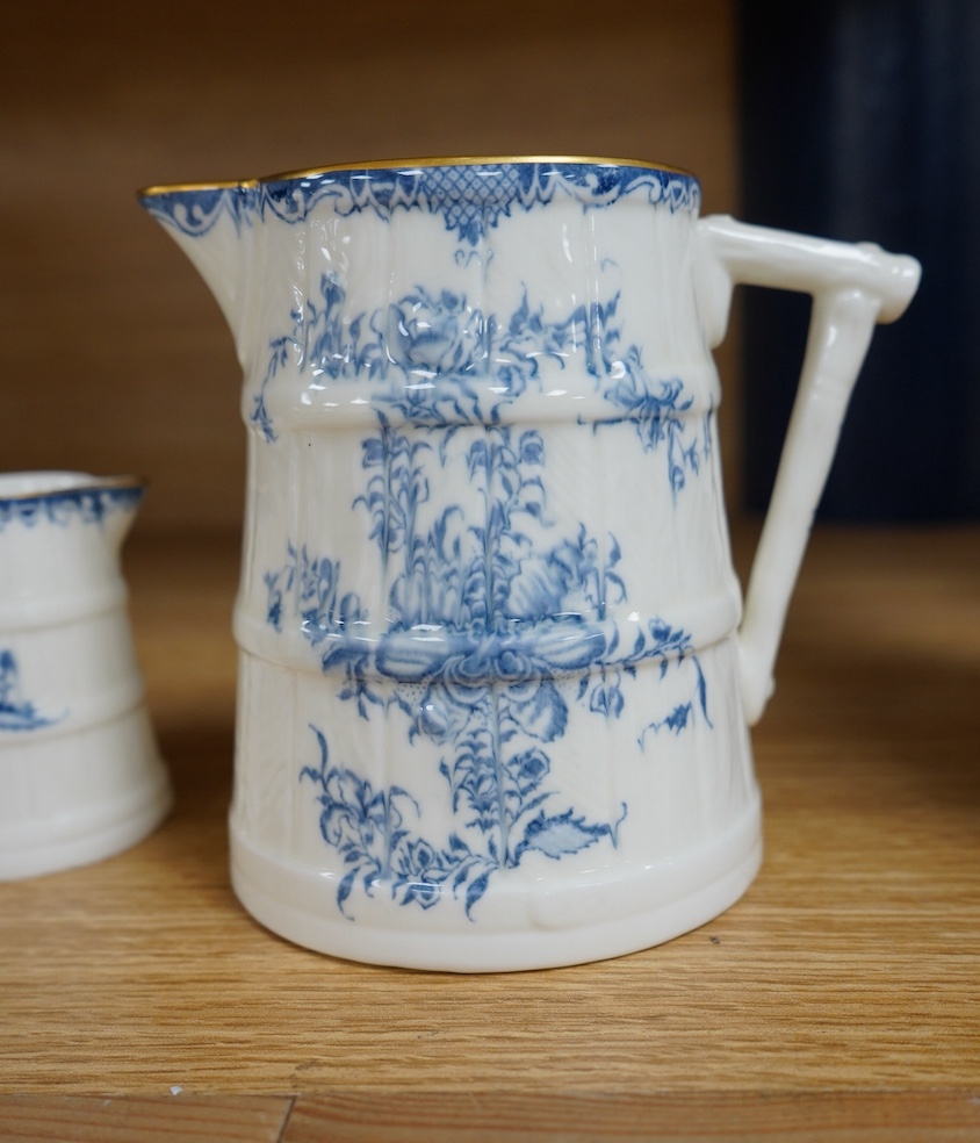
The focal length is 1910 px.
Depth to the jug handle @ (816,400), please. Answer in inches. Round it.
about 15 inches
Can you tell how far the small white jug @ (503,547) is from the camera (inches)? Round it.
about 13 inches
What's the camera's distance to the spot at pixel (438,956) (inches)? Round it.
about 14 inches
For this image, determine the depth of the spot at pixel (188,230). Answer in inches. Round it.
about 14 inches
In three-dimensional space, how far apart are the small white jug @ (503,547) and the jug handle @ (816,400) (inches)? Round it.
about 3 inches
What distance is the spot at pixel (603,224) from the camera at (inches)? Round it.
about 13 inches
So how far away from us is the spot at pixel (402,258) in this picture (inches)? Round it.
about 13 inches
